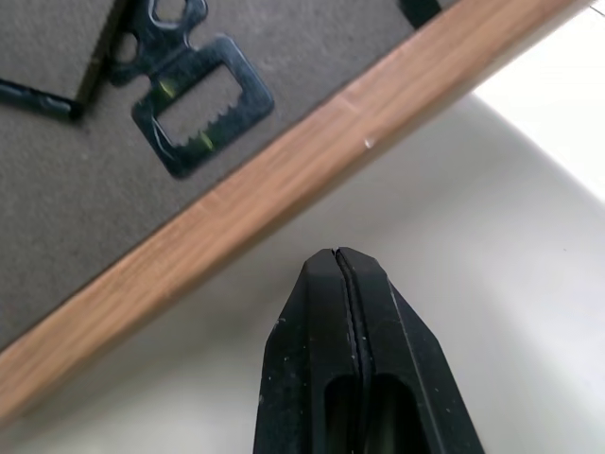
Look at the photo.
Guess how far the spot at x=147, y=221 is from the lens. Looks like 87 millimetres.
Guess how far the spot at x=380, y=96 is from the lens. Looks like 75 millimetres.
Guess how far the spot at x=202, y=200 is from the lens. Looks like 82 millimetres.
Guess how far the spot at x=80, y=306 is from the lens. Looks like 85 millimetres.
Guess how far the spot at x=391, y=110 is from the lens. Looks like 75 millimetres.
